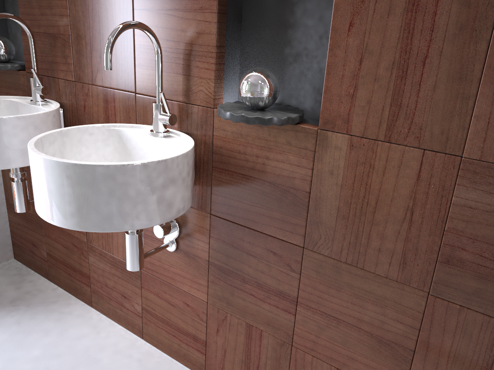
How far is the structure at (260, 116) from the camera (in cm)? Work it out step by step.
Opposite edges: (216, 111), (303, 116)
Real span ≈ 22.2 cm
Span in pixels = √((303 − 216)² + (116 − 111)²) = 87 px
Focal length ≈ 430 px
Distance = focal length × real span / span in pixels = 430 × 22.2 / 87 = 109.7 cm
